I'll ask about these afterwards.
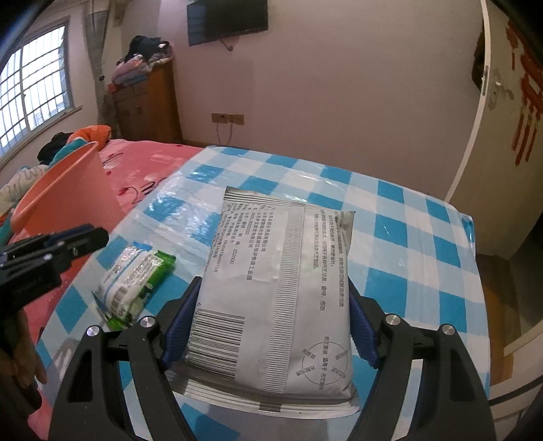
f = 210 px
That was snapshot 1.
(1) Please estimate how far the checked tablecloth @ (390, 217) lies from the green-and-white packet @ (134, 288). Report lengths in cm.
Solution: 36.8
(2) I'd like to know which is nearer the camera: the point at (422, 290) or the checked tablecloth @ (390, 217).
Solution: point at (422, 290)
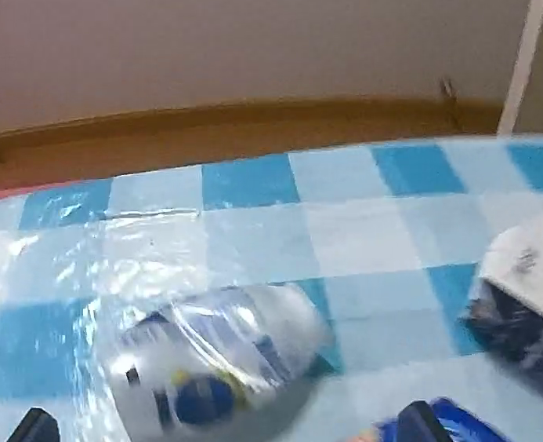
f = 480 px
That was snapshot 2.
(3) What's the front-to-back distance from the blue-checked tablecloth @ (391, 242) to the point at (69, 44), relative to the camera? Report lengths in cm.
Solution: 91.8
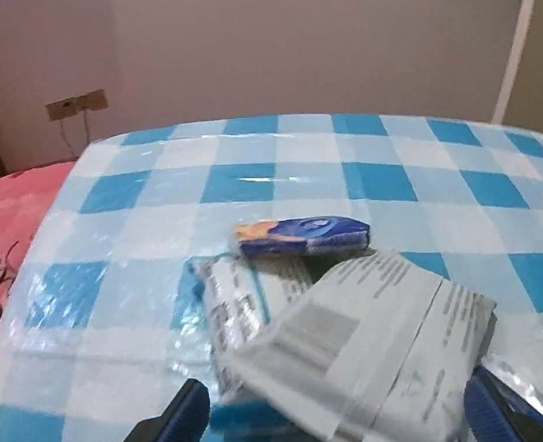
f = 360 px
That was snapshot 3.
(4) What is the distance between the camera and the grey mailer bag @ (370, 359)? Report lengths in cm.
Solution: 11.6
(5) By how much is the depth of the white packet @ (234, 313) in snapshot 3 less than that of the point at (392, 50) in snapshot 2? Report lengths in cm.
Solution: 114.8
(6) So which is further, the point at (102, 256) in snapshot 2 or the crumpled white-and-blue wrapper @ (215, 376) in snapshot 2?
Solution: point at (102, 256) in snapshot 2
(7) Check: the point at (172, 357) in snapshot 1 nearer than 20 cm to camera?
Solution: Yep
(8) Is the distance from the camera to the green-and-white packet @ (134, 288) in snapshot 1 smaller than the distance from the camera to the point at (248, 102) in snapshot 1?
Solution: Yep
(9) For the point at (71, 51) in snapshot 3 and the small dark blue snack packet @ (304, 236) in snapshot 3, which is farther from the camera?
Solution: point at (71, 51) in snapshot 3
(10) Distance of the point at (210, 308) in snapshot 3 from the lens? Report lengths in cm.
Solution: 16.9
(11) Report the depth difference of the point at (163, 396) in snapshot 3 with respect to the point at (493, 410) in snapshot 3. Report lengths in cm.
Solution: 8.4
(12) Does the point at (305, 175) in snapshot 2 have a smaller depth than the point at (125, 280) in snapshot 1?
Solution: Nope
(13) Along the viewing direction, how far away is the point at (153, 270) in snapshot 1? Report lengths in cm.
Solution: 20.4
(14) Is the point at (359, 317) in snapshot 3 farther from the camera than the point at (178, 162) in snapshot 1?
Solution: Nope
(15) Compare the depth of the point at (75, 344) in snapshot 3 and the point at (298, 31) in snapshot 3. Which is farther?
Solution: point at (298, 31) in snapshot 3
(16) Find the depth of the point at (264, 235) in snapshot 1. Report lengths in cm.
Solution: 11.6
